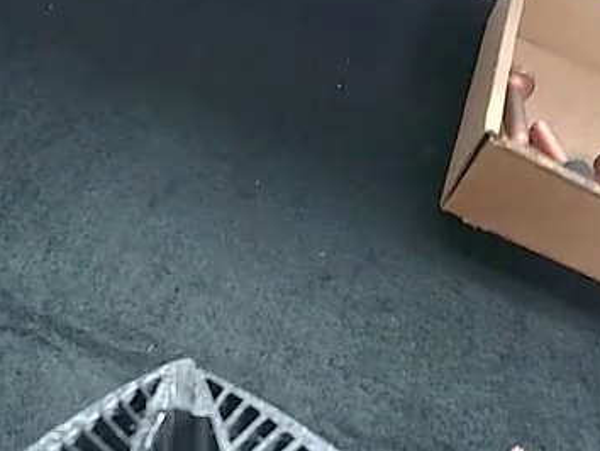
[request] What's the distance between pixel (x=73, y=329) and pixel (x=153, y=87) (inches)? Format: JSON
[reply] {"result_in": 6.1}
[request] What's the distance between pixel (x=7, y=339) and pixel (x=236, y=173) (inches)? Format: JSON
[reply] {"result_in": 5.1}
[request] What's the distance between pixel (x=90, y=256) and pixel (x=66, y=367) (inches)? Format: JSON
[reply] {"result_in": 2.0}
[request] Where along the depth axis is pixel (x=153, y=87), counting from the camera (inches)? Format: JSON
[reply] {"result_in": 14.5}
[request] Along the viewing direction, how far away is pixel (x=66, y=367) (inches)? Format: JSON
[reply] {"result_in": 9.3}
